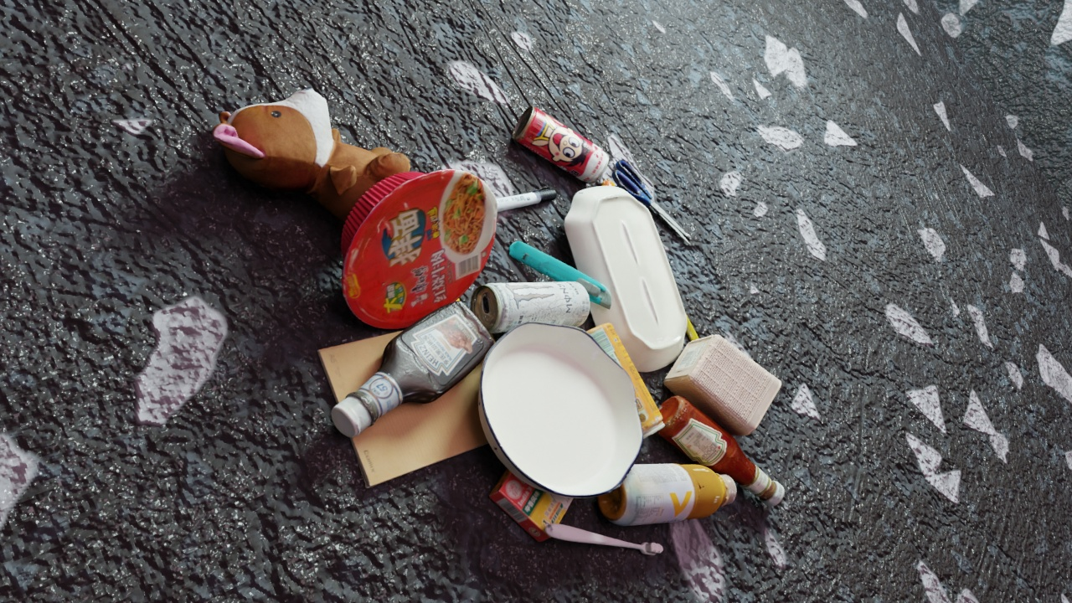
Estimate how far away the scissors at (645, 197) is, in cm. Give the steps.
Opposite edges: (613, 163), (690, 241)
Physical size across the line of sight ≈ 16.5 cm
Size in the image = √((690 - 613)² + (241 - 163)²) = 110 px
Focal length ≈ 770 px
Depth = focal length · physical size / size in the image = 770 · 16.5 / 110 = 115.5 cm
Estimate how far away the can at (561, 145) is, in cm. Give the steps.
Opposite edges: (519, 119), (607, 173)
Physical size across the line of sight ≈ 14.6 cm
Size in the image = √((607 - 519)² + (173 - 119)²) = 103 px
Depth = focal length · physical size / size in the image = 770 · 14.6 / 103 = 109.1 cm
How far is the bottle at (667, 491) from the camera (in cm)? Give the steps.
Opposite edges: (599, 496), (735, 496)
Physical size across the line of sight ≈ 16.3 cm
Size in the image = 735 - 599 = 136 px
Depth = focal length · physical size / size in the image = 770 · 16.3 / 136 = 92.3 cm
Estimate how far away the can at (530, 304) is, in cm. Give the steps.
Opposite edges: (470, 309), (590, 305)
Physical size across the line of sight ≈ 14.4 cm
Size in the image = √((590 - 470)² + (309 - 305)²) = 120 px
Depth = focal length · physical size / size in the image = 770 · 14.4 / 120 = 92.4 cm
